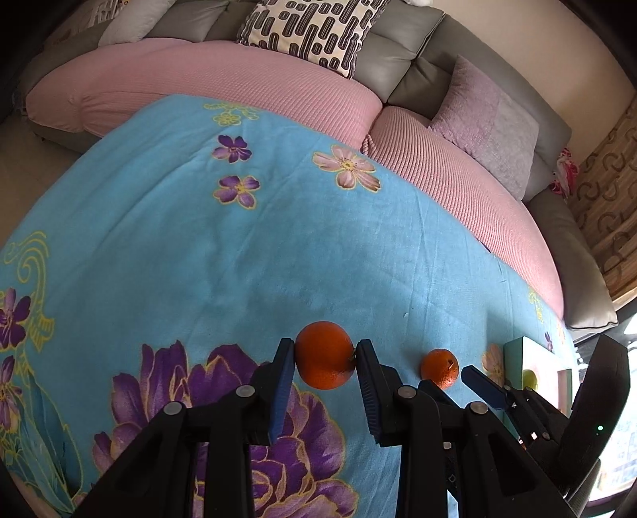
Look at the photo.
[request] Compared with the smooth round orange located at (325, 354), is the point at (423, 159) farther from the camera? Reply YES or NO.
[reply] YES
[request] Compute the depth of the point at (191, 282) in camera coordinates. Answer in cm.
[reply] approx. 14.9 cm
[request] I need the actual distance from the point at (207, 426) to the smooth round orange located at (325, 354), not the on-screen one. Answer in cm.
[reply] approx. 6.3 cm
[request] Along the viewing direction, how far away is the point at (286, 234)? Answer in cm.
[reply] approx. 19.6 cm
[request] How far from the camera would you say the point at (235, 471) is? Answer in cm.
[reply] approx. 4.3 cm
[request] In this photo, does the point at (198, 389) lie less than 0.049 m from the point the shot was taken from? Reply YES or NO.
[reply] NO
